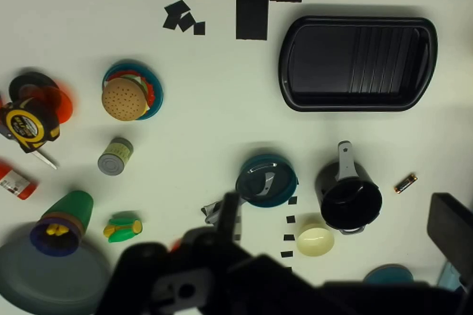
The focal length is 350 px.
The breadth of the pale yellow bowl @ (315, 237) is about 79 millimetres.
